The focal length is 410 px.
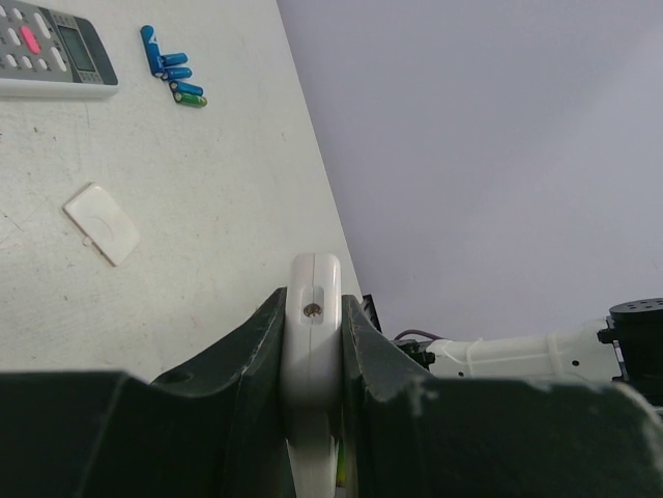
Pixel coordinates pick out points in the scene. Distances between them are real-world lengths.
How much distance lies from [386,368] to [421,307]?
0.773 m

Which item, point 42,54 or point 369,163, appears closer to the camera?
point 42,54

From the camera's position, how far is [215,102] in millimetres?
452

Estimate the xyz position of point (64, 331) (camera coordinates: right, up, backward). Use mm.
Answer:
(-145, -43, -221)

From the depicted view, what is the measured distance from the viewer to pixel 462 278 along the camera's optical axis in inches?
31.28

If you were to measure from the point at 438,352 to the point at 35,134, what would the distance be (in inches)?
17.51

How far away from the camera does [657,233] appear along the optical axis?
0.692m

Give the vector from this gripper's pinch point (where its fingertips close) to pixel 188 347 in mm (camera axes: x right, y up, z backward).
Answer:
(-104, -54, -163)

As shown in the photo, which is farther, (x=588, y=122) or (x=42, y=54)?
(x=588, y=122)

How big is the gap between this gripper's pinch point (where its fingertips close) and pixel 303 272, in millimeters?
32

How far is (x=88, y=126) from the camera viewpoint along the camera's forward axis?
272mm

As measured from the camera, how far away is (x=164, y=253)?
0.313 meters

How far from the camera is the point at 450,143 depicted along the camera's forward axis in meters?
0.762

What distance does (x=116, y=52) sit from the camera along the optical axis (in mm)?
317

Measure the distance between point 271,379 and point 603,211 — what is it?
0.811 metres

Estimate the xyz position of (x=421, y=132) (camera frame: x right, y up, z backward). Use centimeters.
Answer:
(17.4, 23.1, -77.4)

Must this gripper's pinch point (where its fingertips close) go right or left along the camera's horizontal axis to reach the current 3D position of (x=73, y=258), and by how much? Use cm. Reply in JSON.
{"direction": "left", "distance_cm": 14.6}

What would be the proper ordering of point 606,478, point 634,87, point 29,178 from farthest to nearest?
point 634,87 > point 29,178 > point 606,478

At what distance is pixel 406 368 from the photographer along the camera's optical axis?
0.254ft

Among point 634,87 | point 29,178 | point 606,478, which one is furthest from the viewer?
point 634,87

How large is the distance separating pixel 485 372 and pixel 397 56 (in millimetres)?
592

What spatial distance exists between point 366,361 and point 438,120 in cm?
75.7

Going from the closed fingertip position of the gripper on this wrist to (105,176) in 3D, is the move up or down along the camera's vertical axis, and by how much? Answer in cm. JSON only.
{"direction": "up", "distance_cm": 7.0}

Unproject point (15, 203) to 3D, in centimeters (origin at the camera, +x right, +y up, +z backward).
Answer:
(-16.7, 2.6, -21.3)

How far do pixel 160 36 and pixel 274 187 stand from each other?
220 millimetres

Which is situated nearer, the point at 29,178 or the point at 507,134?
the point at 29,178

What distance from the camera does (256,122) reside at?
1.786ft
